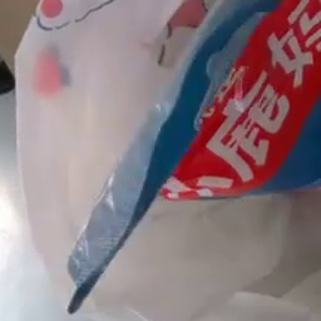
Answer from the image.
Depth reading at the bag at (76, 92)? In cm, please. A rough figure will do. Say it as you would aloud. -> twenty-six centimetres
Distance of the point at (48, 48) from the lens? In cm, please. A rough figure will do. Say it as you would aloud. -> twenty-four centimetres
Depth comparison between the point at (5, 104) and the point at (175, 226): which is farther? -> the point at (5, 104)
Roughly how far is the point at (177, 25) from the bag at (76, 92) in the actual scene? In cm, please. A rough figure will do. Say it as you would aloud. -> seven centimetres
